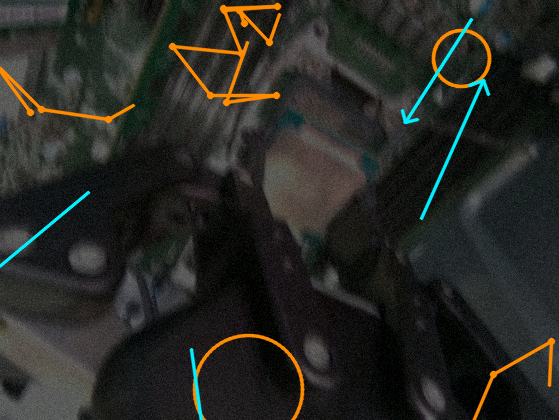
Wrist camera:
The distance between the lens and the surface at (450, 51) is 15 centimeters.
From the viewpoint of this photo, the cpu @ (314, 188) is 15 centimeters away.
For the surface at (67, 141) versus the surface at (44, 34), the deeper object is the surface at (67, 141).
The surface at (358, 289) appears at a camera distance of 12 centimeters.
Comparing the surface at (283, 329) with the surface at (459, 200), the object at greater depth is the surface at (459, 200).
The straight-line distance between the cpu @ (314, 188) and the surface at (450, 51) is 9 centimeters.
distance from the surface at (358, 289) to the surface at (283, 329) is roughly 7 centimeters
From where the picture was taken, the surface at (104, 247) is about 6 centimeters away.
